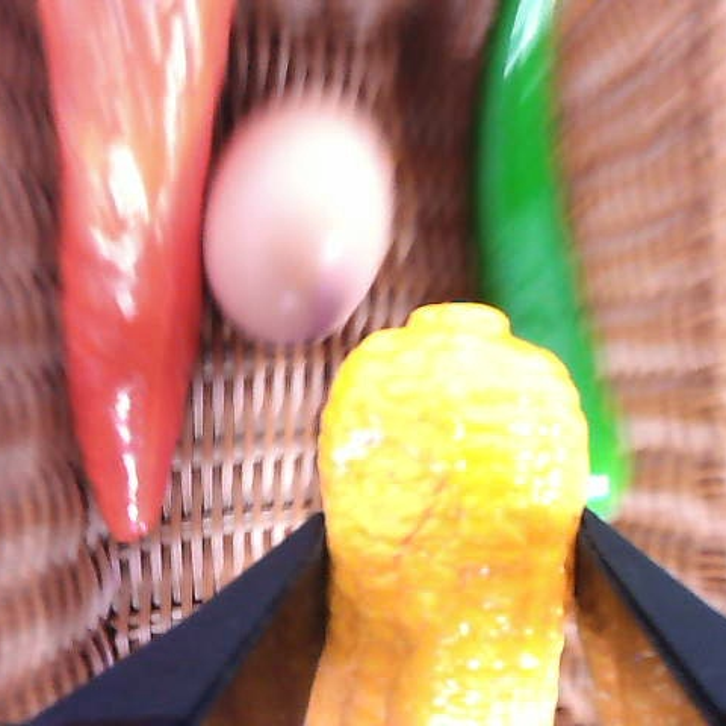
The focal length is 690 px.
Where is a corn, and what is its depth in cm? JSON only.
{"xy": [448, 513], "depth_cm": 9.4}
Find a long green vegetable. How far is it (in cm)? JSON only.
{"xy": [540, 257], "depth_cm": 18.2}
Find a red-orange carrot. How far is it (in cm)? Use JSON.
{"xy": [126, 229], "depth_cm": 14.7}
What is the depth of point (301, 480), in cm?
19.1
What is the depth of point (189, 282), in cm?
15.9
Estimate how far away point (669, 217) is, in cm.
18.3
